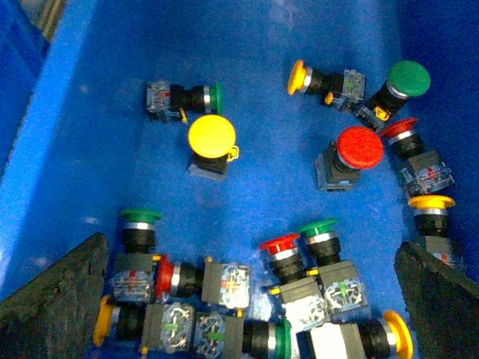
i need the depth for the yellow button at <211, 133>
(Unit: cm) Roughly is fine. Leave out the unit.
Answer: 29
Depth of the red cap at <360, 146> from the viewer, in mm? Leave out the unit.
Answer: 274
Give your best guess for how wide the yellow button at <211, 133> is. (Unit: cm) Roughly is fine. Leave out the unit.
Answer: 4
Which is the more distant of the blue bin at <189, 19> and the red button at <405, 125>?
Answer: blue bin
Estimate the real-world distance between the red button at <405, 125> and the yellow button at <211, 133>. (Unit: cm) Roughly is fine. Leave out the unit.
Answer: 18
